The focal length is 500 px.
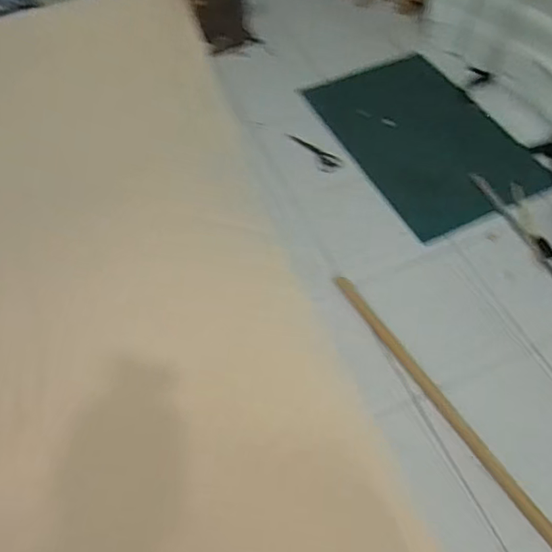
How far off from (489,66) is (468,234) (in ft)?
2.435

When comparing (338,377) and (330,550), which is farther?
(338,377)

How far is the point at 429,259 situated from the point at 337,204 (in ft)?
1.171

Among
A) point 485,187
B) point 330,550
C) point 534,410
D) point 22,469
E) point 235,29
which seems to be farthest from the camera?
point 235,29

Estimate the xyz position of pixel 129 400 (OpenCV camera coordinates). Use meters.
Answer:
(-0.412, 0.349, 1.393)

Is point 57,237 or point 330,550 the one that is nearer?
point 330,550

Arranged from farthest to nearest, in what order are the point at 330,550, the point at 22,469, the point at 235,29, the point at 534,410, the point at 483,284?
the point at 235,29
the point at 483,284
the point at 534,410
the point at 22,469
the point at 330,550

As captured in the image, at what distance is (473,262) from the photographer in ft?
5.204

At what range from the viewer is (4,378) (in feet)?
4.450

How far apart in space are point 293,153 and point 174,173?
42.9cm

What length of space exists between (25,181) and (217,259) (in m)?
0.684

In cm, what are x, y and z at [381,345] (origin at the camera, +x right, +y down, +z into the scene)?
(29.7, 19.6, 142.1)

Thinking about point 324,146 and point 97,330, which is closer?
point 97,330

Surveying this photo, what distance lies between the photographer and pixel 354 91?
79.50 inches

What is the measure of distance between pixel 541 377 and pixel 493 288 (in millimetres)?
292

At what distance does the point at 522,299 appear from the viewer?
4.858 feet

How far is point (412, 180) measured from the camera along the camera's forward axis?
1.793 m

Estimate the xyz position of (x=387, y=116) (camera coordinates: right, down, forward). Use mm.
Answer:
(420, -602, 1945)

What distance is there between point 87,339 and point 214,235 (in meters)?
0.509

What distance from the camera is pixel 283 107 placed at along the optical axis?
6.405ft

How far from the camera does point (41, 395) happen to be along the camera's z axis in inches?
53.45

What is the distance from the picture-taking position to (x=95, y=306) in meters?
1.506

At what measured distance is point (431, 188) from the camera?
5.804 ft
